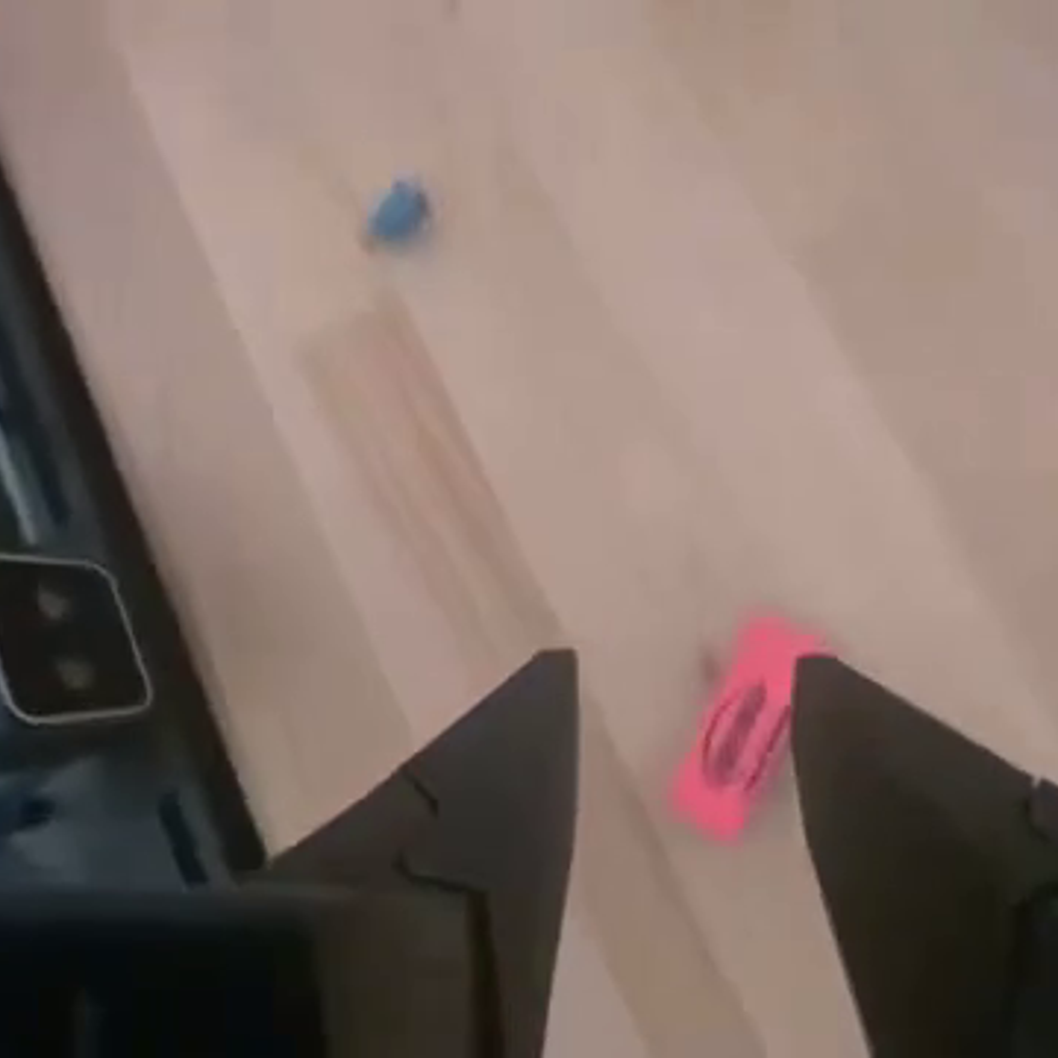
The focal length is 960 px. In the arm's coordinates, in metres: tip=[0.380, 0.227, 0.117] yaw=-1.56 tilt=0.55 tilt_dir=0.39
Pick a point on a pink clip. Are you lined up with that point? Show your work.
Pink clip: at (736, 724)
Spot straight below the gripper: (757, 680)
Error right in the image ≈ -0.005 m
Error up in the image ≈ -0.010 m
Image right, in the arm's axes = (cos(yaw), sin(yaw)) = (cos(-1.56), sin(-1.56)) = (0.011, -1.000)
Image up, in the arm's axes = (-sin(yaw), cos(yaw)) = (1.000, 0.011)
Move = error right × image right + error up × image up = -0.005 × (0.011, -1.000) + (-0.010) × (1.000, 0.011) = (-0.010, 0.005) m
Target = tip + move = (0.380, 0.227) + (-0.010, 0.005) = (0.370, 0.232) m
Length of the move = √((-0.010)² + 0.005²) = 0.011 m
Lined up (within 0.02 m)? 0.011 < 0.02, so yes
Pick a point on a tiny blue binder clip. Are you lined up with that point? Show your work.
Tiny blue binder clip: at (398, 210)
Spot straight below the gripper: (757, 680)
Error right in the image ≈ -0.093 m
Error up in the image ≈ 0.125 m
Image right, in the arm's axes = (cos(yaw), sin(yaw)) = (cos(-1.56), sin(-1.56)) = (0.011, -1.000)
Image up, in the arm's axes = (-sin(yaw), cos(yaw)) = (1.000, 0.011)
Move = error right × image right + error up × image up = -0.093 × (0.011, -1.000) + 0.125 × (1.000, 0.011) = (0.124, 0.094) m
Target = tip + move = (0.380, 0.227) + (0.124, 0.094) = (0.504, 0.321) m
Length of the move = √(0.124² + 0.094²) = 0.156 m
Lined up (within 0.02 m)? 0.156 ≥ 0.02, so no
